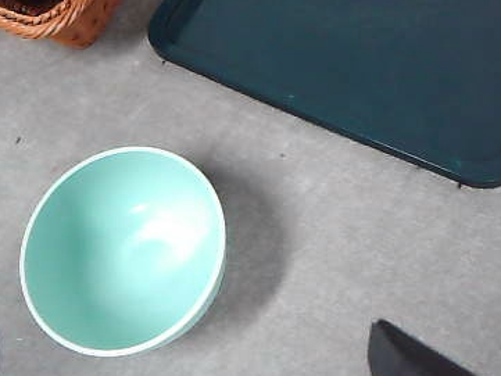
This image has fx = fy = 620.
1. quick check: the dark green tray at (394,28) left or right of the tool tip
Right!
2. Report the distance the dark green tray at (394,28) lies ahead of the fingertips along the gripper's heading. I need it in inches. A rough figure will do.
12 in along the approach axis.
